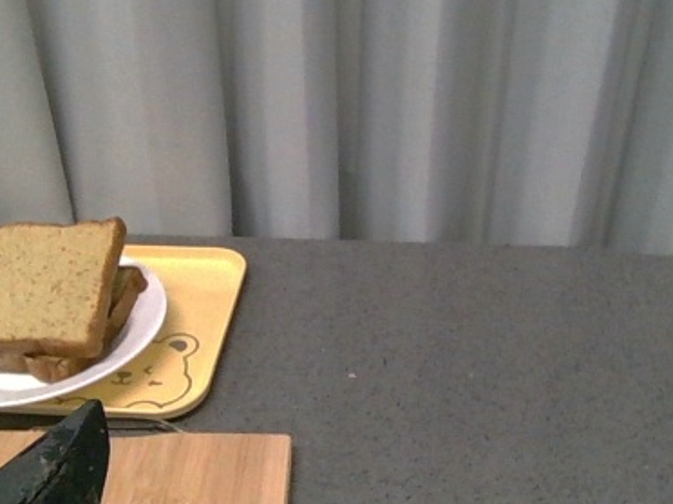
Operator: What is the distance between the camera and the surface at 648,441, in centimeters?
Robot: About 49.2 cm.
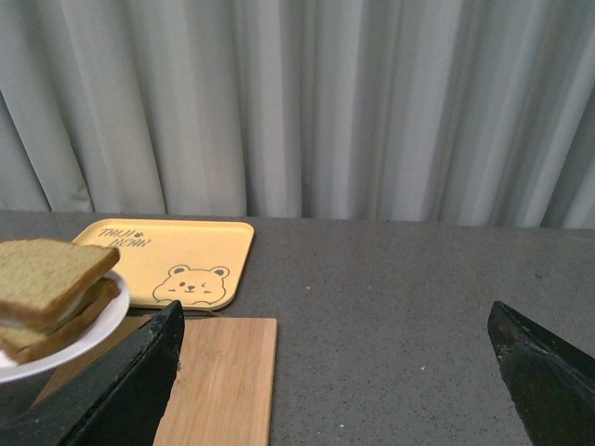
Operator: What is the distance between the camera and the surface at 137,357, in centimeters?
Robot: About 7.6 cm.
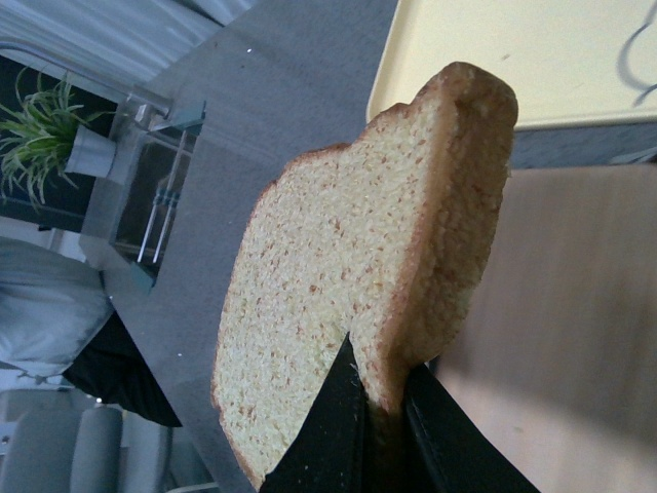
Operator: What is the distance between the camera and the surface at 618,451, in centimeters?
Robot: About 17.0 cm.
